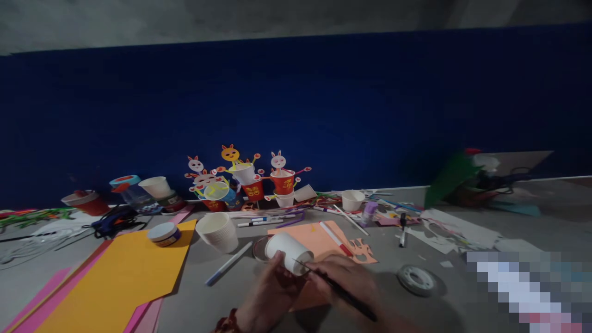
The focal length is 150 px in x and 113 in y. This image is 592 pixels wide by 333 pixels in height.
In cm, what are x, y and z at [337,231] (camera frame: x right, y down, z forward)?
(13.0, 23.6, 41.0)

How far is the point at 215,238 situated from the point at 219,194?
0.521ft

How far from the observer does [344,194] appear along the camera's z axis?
1.621ft

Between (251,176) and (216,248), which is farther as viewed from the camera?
(251,176)

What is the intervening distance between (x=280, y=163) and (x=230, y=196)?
201 mm

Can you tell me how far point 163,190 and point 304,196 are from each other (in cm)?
47.1

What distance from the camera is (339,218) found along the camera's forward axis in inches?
17.80

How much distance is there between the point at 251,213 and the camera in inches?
19.49

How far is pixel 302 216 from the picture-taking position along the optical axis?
475 millimetres

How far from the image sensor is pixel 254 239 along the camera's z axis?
40.1 cm

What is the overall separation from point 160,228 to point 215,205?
15.0 centimetres

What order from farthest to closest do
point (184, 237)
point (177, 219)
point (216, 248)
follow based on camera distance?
point (177, 219) > point (184, 237) > point (216, 248)

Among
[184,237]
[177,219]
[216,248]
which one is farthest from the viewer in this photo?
[177,219]

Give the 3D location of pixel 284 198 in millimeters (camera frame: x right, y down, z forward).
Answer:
(-21, 133, 481)

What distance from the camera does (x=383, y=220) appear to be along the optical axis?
0.433 metres

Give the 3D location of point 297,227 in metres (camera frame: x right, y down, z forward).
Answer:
(0.019, 0.233, 0.436)

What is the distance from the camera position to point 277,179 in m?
0.443

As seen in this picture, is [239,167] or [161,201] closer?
[239,167]

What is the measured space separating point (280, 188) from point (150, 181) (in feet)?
1.402

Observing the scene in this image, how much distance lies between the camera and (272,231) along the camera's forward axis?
0.428 meters

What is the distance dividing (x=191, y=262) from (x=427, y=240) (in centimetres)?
58.6

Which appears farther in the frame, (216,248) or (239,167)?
(239,167)

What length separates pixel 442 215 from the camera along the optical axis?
1.449ft
